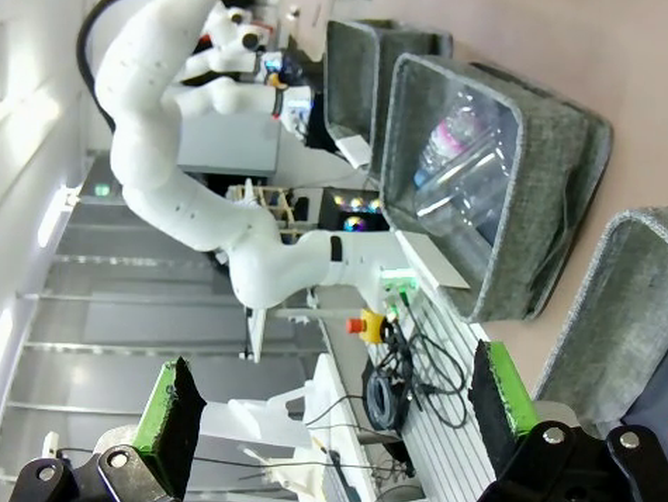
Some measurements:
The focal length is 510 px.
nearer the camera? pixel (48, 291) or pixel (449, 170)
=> pixel (449, 170)
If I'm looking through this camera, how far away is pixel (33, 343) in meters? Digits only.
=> 3.19
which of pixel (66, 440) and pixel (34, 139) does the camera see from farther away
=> pixel (34, 139)
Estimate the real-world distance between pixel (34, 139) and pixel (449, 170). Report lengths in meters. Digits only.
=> 4.04
